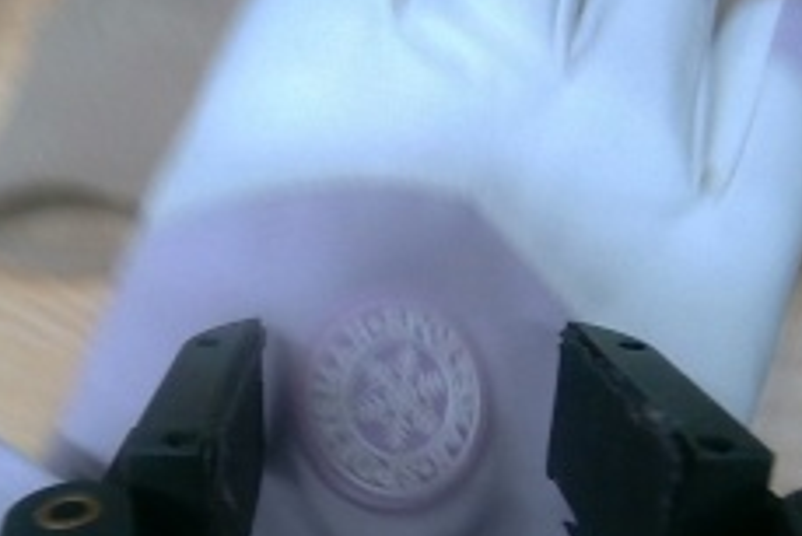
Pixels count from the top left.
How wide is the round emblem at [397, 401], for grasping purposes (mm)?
24 millimetres wide.

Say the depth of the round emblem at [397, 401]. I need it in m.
0.102 metres, roughly.

